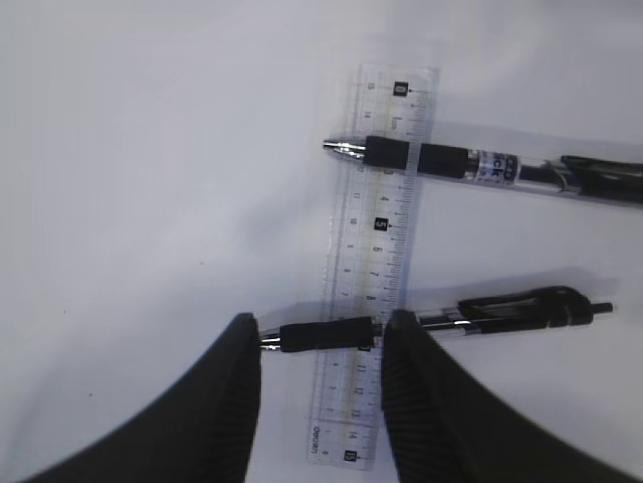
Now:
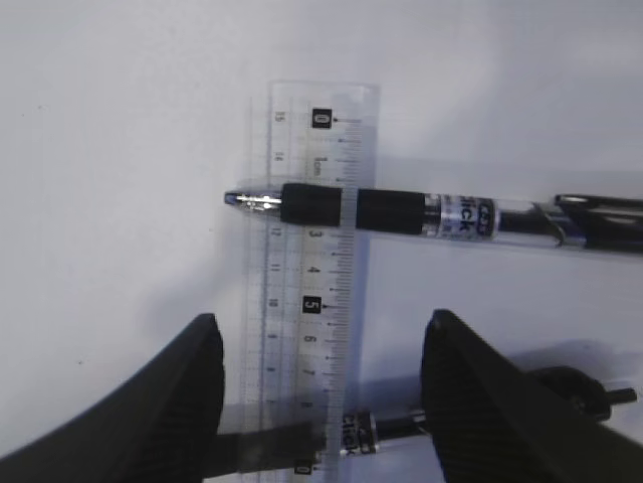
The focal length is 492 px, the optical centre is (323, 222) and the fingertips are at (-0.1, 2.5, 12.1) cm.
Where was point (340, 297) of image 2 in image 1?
[401, 219]
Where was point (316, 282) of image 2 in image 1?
[386, 208]
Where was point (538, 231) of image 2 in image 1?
[547, 180]
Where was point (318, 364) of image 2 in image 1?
[382, 268]
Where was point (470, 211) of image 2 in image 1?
[500, 162]
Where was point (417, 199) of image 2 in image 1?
[462, 153]
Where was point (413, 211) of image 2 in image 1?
[459, 161]
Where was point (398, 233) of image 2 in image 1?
[447, 176]
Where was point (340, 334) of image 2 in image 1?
[399, 247]
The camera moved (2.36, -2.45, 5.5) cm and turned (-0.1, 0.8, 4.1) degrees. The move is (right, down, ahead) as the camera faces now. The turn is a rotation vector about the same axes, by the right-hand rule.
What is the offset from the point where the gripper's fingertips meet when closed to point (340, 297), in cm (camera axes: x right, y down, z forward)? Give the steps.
Same point in image 1: (401, 219)
Lens distortion: small
Without the rotation = (401, 219) rotated by (0.1, -0.8, -4.1) degrees = (394, 213)
Parallax in y = 213 - 297 = -84 px
Pixels from centre = 213 - 222 = -9 px
Depth = (focal length · move down - pixels from centre · move ahead) / parallax = (492 · (-2.45) - (-9) · 5.5) / (-84) = (-1205.4 - (-49.5)) / (-84) = -1155.9 / (-84) = 13.8 cm
Right of the camera = (x - centre x) · depth / focal length = (340 - 323) · 13.8 / 492 = 0.5 cm
Down from the camera = (y - centre y) · depth / focal length = (297 - 222) · 13.8 / 492 = 2.1 cm
Offset = (right, down, depth) - fingertips = (0.5, 2.1, 13.8) - (-0.1, 2.5, 12.1) = (0.6, -0.4, 1.7) cm
If I closed now, would that point be between the fingertips? no
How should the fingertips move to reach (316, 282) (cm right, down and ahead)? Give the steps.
Same point in image 1: (386, 208)
Lens distortion: small
Without the rotation = (386, 208) rotated by (0.1, -0.8, -4.1) degrees = (378, 203)
Parallax in y = 203 - 282 = -79 px
Pixels from centre = 203 - 222 = -19 px
Depth = (focal length · move down - pixels from centre · move ahead) / parallax = (492 · (-2.45) - (-19) · 5.5) / (-79) = (-1205.4 - (-104.5)) / (-79) = -1100.9 / (-79) = 13.9 cm
Right of the camera = (x - centre x) · depth / focal length = (316 - 323) · 13.9 / 492 = -0.2 cm
Down from the camera = (y - centre y) · depth / focal length = (282 - 222) · 13.9 / 492 = 1.7 cm
Offset = (right, down, depth) - fingertips = (-0.2, 1.7, 13.9) - (-0.1, 2.5, 12.1) = (-0.1, -0.8, 1.8) cm
If I closed now, would that point be between the fingertips? no
